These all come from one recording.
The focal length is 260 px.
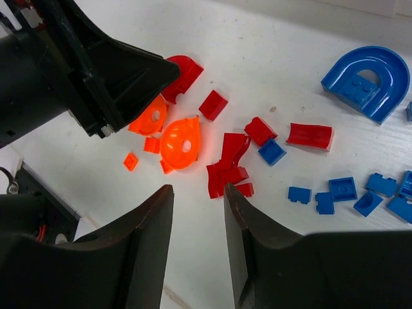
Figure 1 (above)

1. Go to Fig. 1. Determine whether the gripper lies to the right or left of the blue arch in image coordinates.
left
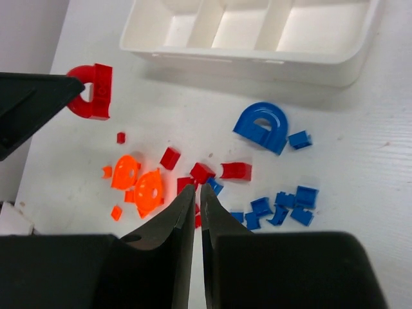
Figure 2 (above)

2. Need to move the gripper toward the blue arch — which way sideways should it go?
right
